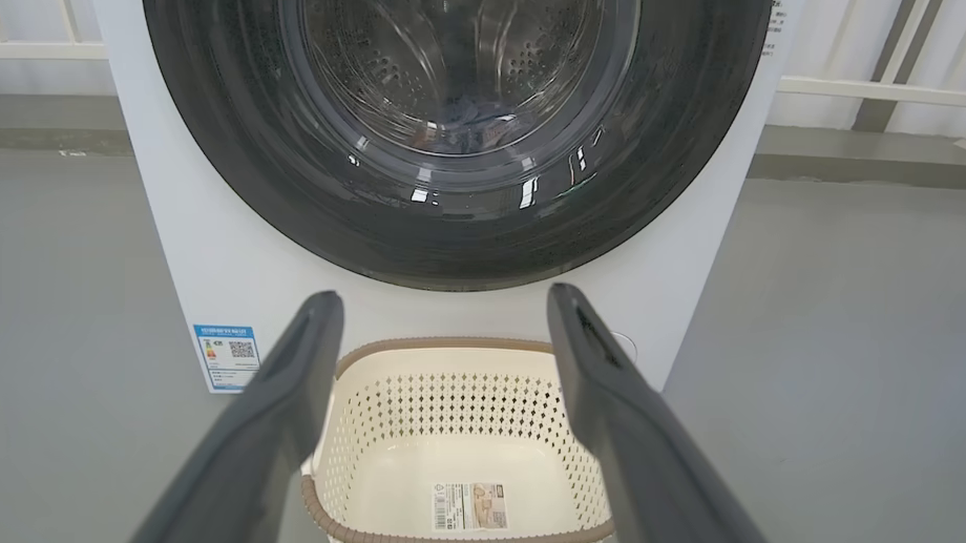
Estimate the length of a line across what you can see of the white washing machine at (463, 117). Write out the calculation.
Real size ≈ 56.2 cm
Opposite edges: (125, 117), (763, 117)
Apparent size = 763 - 125 = 638 px
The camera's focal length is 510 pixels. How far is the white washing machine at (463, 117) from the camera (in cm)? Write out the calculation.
Depth = focal length × real size / apparent size = 510 × 56.2 / 638 = 44.9 cm
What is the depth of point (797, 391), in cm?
67.7
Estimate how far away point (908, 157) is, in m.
1.25
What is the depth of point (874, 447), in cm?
60.3
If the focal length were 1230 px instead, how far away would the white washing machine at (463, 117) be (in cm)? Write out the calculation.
Depth = focal length × real size / apparent size = 1230 × 56.2 / 638 = 108.3 cm
